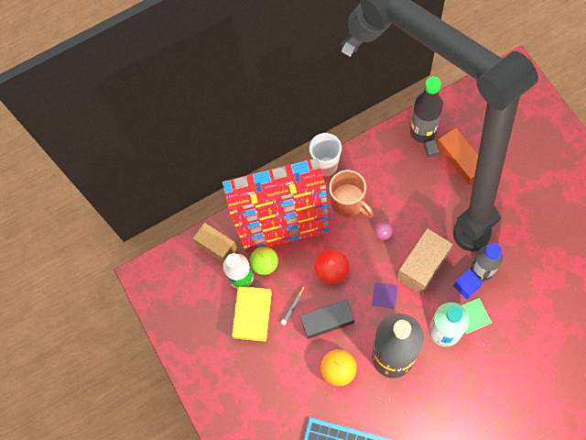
What's the camera depth reading for the block @ (431,148)?

~6.1 feet

What's the camera depth reading for the box @ (278,204)?

~5.2 feet

What's the camera depth reading for the surface at (317,266)?

~5.7 feet

What's the camera depth reading for the surface at (432,141)?

~6.1 feet

What's the camera depth reading for the surface at (195,348)?

~5.8 feet

